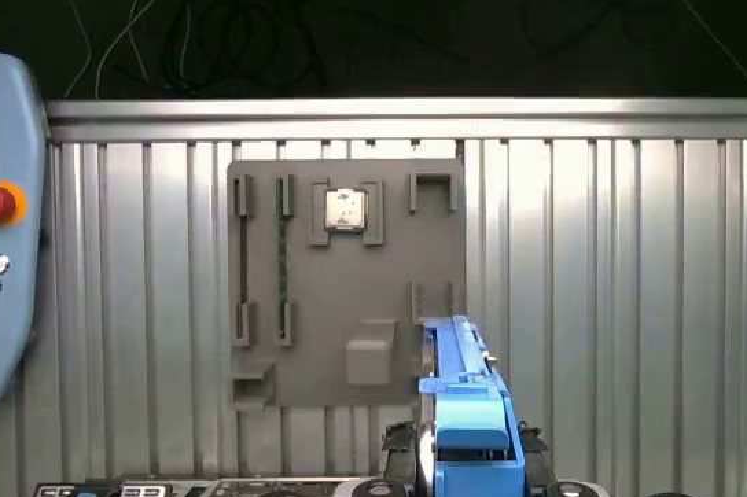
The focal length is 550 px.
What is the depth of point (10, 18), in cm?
129.7
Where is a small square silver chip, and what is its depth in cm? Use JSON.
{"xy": [345, 210], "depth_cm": 45.8}
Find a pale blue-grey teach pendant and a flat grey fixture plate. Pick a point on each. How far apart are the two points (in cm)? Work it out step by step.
Pale blue-grey teach pendant: at (7, 242), depth ≈ 43.7 cm
Flat grey fixture plate: at (398, 267), depth ≈ 47.3 cm
Gap across the image ≈ 31.8 cm
Depth gap = 47.3 - 43.7 = 3.6 cm
Distance = √(gap across the image² + depth gap²) = √(31.8² + 3.6²) = 32.0 cm
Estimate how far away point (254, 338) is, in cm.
47.0
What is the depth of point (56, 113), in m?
0.469
